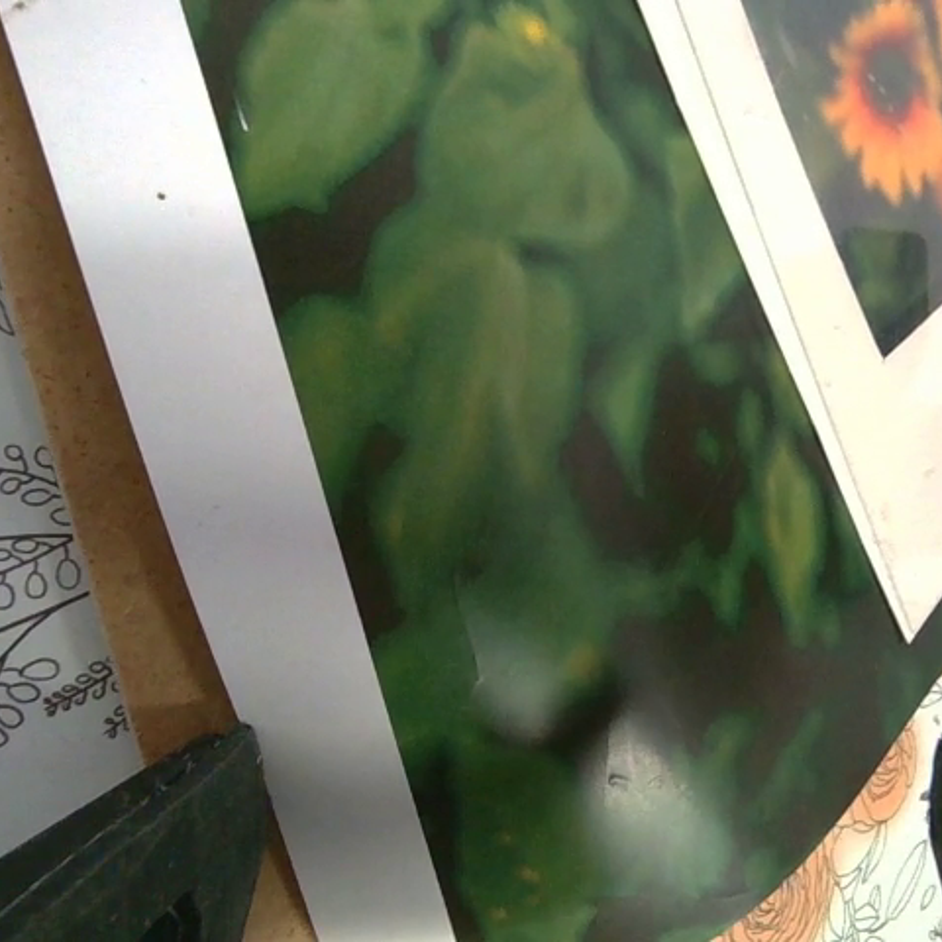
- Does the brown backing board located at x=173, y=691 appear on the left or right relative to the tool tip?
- Left, that's it.
